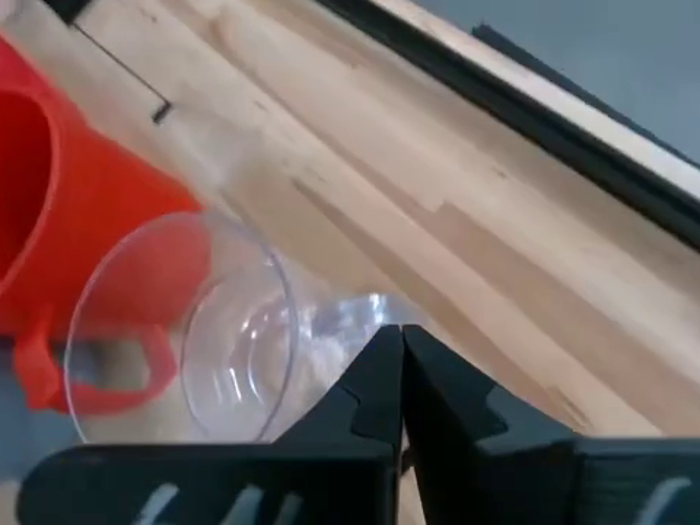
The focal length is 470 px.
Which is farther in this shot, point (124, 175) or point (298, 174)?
point (298, 174)

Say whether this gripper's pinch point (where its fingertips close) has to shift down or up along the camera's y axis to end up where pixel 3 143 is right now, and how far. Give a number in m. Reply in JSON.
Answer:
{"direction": "up", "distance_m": 0.064}

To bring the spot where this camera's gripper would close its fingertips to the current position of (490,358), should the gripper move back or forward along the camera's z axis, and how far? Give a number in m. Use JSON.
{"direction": "forward", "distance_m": 0.200}

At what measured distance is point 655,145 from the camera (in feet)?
0.979

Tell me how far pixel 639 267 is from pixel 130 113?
47.2 cm

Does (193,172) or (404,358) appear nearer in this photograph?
(404,358)

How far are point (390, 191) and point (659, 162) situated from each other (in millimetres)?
179

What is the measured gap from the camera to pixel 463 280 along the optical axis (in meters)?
0.327

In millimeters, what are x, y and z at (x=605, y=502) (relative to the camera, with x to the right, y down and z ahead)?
(19, 18, 35)

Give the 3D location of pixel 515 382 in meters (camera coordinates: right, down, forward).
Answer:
(0.106, 0.077, 0.300)

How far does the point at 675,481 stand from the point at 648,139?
0.332 meters

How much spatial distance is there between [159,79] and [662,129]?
444mm

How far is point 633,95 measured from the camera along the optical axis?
0.307 m

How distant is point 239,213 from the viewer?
16.05 inches

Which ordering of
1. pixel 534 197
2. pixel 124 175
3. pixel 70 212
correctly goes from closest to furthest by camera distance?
pixel 70 212 → pixel 124 175 → pixel 534 197

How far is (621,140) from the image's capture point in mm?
302

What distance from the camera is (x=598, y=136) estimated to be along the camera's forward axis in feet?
1.005

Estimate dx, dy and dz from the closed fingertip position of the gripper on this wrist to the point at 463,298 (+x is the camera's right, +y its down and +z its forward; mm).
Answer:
(65, 6, 215)

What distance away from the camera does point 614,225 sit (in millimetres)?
300

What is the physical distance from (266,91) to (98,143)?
0.930 ft

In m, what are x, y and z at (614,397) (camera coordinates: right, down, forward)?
(0.159, 0.081, 0.278)

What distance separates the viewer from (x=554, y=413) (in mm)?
288

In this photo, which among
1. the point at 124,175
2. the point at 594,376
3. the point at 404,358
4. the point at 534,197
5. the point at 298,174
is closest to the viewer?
the point at 404,358

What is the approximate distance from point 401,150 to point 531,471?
341 mm

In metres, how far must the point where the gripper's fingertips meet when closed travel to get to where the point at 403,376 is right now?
0.027

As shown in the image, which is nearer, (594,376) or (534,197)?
(594,376)

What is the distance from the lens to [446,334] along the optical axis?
12.69 inches
